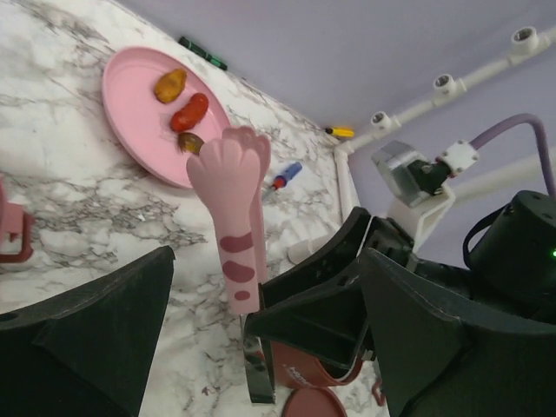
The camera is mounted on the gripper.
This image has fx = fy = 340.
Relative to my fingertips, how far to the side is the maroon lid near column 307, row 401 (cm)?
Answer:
Right 4.4 cm.
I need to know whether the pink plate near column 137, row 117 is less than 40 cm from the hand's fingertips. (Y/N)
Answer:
Y.
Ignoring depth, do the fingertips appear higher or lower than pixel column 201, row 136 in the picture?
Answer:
Lower.
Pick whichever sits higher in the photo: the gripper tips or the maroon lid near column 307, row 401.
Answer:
The gripper tips.
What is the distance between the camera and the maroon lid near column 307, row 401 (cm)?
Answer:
Approx. 46.7 cm.
